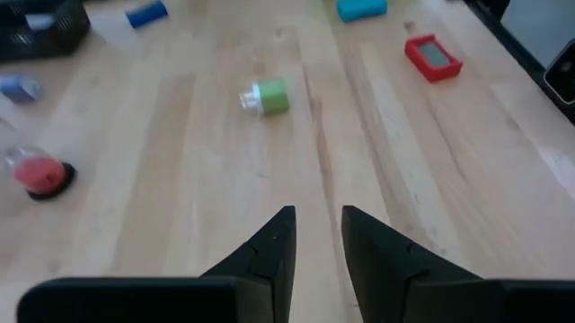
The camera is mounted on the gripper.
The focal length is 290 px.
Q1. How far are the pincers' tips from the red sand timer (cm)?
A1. 29.5 centimeters

